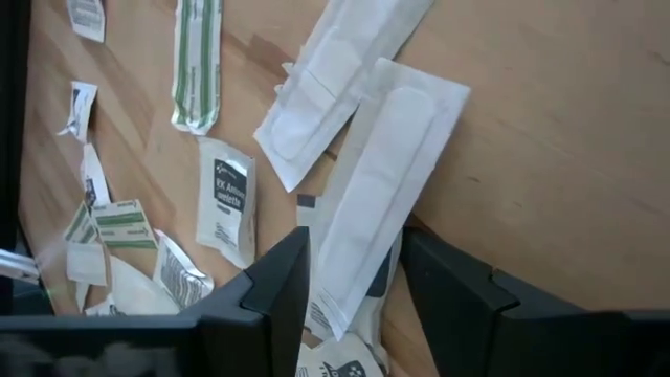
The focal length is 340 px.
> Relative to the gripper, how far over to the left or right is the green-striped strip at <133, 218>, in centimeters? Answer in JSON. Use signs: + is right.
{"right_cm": -14.5}
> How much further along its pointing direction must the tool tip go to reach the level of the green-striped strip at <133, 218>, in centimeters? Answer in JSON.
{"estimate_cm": 11.0}
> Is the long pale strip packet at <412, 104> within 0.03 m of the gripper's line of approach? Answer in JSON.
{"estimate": false}
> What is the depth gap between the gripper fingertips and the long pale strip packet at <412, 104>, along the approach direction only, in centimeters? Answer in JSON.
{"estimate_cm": 0.8}
